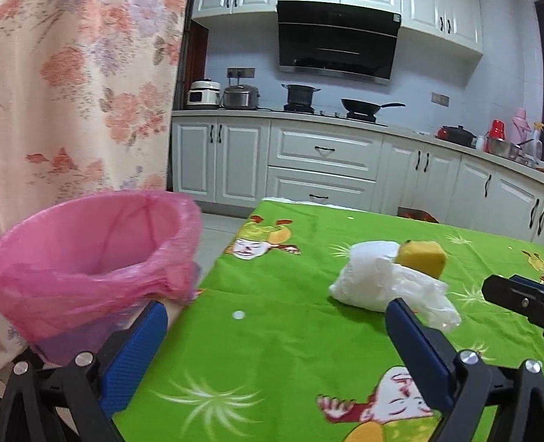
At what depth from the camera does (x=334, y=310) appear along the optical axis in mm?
256

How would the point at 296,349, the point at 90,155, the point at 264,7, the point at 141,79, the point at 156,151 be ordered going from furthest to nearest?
the point at 264,7 > the point at 156,151 > the point at 141,79 > the point at 90,155 > the point at 296,349

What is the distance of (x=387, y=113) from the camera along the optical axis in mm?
1945

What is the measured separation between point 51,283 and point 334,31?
214.2 centimetres

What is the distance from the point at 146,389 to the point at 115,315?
0.07m

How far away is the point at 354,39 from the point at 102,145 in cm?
194.0

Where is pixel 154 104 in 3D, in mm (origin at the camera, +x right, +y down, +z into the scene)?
(-285, -286, 559)

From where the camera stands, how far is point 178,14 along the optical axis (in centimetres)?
51.6

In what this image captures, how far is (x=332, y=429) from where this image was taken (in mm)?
139

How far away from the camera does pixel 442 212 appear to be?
160.7cm

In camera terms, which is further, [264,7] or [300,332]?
[264,7]

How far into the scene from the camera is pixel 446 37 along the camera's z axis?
4.263 feet

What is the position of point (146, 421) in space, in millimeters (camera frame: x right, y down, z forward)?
(-89, 139, 131)

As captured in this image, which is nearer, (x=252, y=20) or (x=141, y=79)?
(x=141, y=79)

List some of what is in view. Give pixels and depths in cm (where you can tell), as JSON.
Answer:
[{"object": "flowered curtain", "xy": [62, 73]}, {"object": "pink bag", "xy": [92, 255], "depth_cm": 32.7}]

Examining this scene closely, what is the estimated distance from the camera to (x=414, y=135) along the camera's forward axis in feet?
4.83

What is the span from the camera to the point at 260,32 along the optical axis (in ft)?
6.24

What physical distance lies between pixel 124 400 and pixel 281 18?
7.188ft
